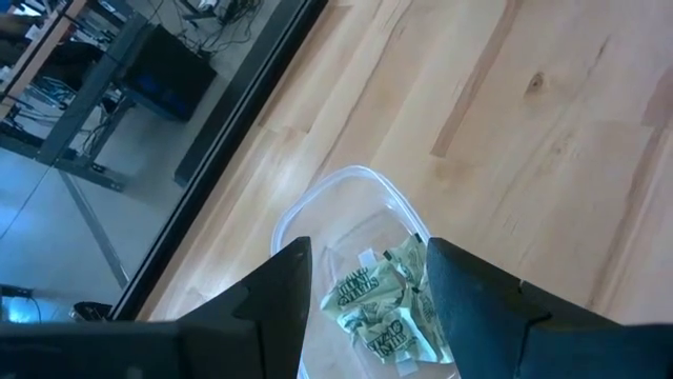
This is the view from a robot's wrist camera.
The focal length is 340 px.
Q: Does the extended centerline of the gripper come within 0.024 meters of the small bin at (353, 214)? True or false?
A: false
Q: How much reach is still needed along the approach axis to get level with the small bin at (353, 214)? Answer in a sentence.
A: In the gripper's forward direction, the gap from the tips to the small bin at (353, 214) measures 14.0 centimeters.
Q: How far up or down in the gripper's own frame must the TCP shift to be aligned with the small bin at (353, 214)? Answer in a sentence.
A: In the tool frame, the vertical correction needed to align with the small bin at (353, 214) is 4.8 centimeters down.
